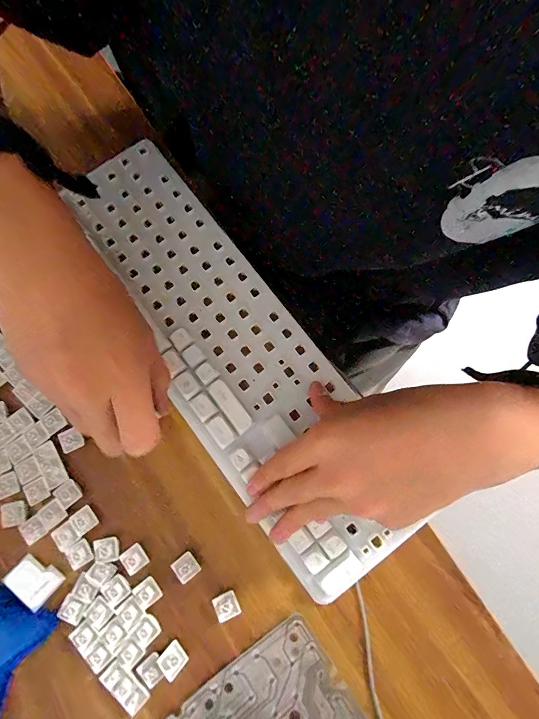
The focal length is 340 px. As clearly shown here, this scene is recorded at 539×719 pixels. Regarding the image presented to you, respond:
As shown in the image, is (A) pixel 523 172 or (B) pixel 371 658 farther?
(B) pixel 371 658

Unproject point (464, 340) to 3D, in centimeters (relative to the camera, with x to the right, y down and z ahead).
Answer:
(29.9, -3.0, 51.5)

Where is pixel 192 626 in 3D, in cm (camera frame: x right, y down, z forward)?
(-6.1, 20.8, 26.3)

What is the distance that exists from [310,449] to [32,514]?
0.765 ft

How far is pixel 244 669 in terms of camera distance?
25.7 cm

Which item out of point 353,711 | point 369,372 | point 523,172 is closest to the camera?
point 523,172

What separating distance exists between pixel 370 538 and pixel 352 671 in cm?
9.9

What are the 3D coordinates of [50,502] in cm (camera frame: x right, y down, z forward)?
(-17.7, 11.6, 27.3)

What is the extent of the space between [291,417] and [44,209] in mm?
226

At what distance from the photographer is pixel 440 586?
28.3 centimetres

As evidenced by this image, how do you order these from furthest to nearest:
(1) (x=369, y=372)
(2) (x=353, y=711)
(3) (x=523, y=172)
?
(1) (x=369, y=372), (2) (x=353, y=711), (3) (x=523, y=172)

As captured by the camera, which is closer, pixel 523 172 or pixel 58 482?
pixel 523 172

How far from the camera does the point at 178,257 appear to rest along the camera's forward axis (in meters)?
0.31

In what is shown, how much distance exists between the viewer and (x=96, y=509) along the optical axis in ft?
0.91

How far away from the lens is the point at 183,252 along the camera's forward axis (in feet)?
1.02

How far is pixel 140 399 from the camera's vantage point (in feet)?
0.70

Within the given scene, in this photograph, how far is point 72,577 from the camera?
26.8 cm

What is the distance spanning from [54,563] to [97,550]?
1.51 inches

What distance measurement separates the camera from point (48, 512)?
271 mm

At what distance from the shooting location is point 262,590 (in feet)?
0.89

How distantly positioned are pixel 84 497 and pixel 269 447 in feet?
0.52

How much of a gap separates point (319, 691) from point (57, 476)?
264mm

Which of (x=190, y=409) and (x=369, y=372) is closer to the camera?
(x=190, y=409)
